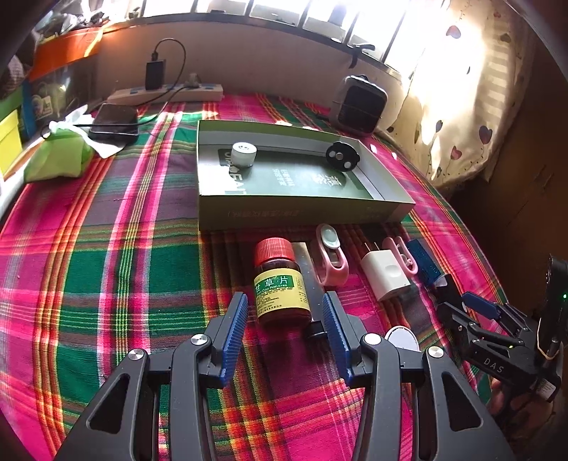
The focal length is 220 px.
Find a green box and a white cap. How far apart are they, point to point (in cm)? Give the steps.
Green box: pixel (284, 170), depth ≈ 24.8 cm
White cap: pixel (244, 153), depth ≈ 21.7 cm
Offset across the image ≈ 4.4 cm
Depth offset = 24.8 - 21.7 = 3.1 cm
Distance = sqrt(offset across the image^2 + depth offset^2) = sqrt(4.4^2 + 3.1^2) = 5.4 cm
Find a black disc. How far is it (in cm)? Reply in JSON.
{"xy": [342, 155], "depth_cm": 27.9}
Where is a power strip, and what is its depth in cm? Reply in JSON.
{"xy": [167, 93], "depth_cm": 31.5}
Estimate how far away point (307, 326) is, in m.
0.132
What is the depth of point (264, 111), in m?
0.389
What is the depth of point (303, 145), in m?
0.288
